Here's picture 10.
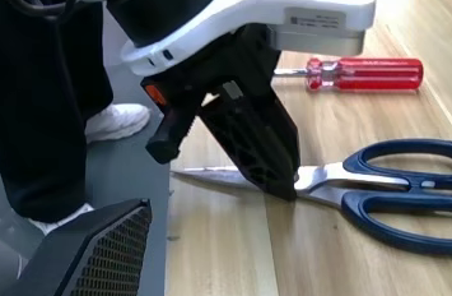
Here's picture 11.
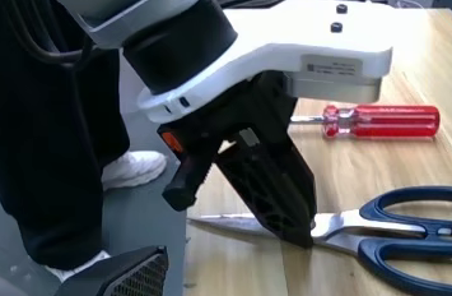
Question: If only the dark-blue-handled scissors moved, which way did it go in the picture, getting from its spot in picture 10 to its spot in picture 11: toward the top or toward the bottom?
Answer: Toward the bottom.

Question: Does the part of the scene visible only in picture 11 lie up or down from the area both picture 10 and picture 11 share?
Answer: Up.

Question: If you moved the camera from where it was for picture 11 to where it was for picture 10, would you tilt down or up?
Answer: Down.

